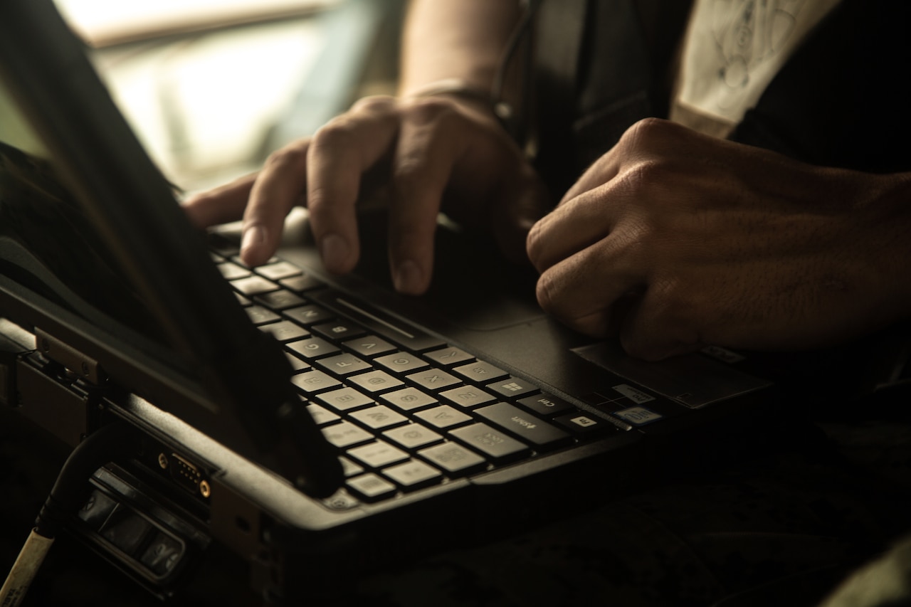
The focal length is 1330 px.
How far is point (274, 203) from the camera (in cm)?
84.2
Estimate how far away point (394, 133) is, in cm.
91.6
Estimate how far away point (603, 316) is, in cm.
73.5
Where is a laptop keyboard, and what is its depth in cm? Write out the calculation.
Position in the image: (398, 388)
Endpoints: (212, 254), (570, 445)
Size in pixels = sqrt((570 - 212)^2 + (445 - 254)^2) = 406 px
Physical size ≈ 20.0 cm
Distance = focal length * physical size / size in pixels = 1330 * 20.0 / 406 = 65.5 cm
